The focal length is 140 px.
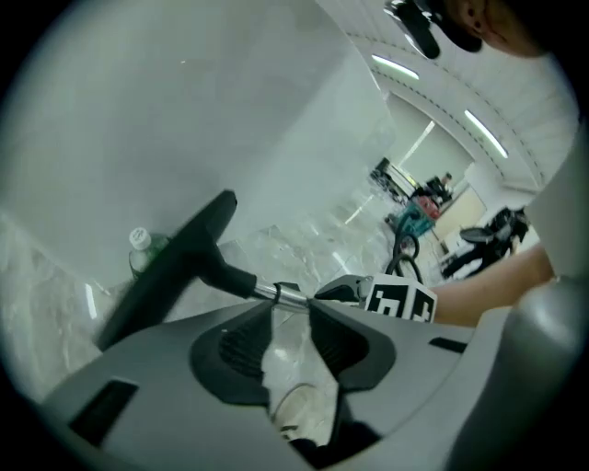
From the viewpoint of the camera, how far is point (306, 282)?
45.8 cm

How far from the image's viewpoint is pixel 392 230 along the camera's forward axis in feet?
3.904

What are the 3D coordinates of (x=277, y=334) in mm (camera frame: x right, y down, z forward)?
(-44, 267, 320)

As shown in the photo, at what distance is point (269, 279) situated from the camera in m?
0.408

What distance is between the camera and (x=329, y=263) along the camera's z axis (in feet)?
1.847

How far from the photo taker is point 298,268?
48.0 cm

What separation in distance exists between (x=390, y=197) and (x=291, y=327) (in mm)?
2625

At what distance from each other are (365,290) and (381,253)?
77.9cm

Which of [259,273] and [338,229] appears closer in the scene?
[259,273]

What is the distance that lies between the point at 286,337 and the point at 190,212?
0.383 m

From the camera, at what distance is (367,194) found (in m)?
1.480

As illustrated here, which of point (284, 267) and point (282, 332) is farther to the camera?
point (284, 267)

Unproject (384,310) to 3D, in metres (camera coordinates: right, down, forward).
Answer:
(0.102, 0.087, 0.130)

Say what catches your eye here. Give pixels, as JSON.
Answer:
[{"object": "nozzle", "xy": [174, 267]}]

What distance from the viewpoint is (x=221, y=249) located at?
389 mm

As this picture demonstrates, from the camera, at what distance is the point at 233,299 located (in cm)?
32.7

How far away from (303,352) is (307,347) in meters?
0.021

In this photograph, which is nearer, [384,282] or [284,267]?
[384,282]
